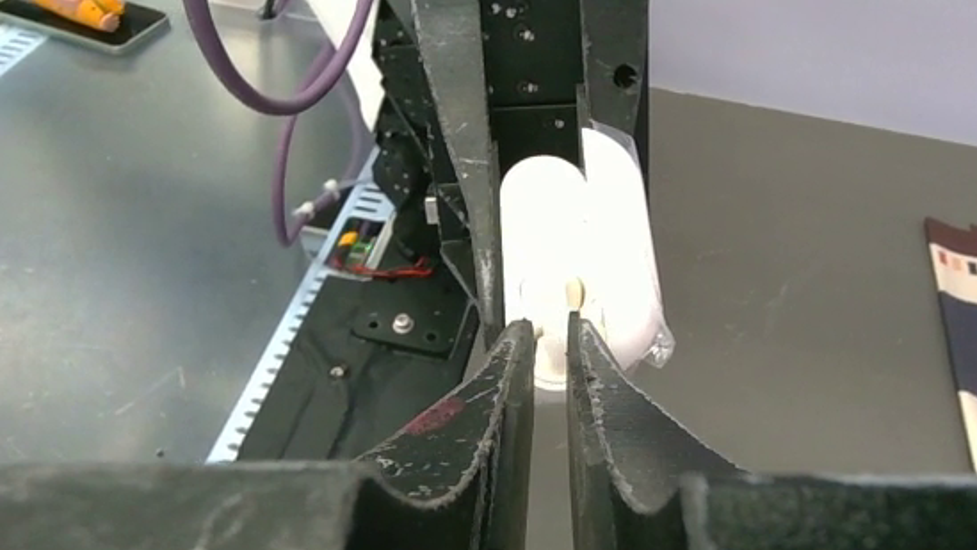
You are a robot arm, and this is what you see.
Q: How far across, left or right, is the earbud near <573, 291> from the jaws? Tell me briefly.
A: From here, 0.5 centimeters to the right.
Q: Is the case near <573, 226> less than 1.8 centimeters from the gripper's fingertips?
A: no
Q: How far ahead, along the approach direction, is the earbud near <573, 291> from the gripper fingers? Tell me briefly.
A: Around 1.9 centimeters to go.
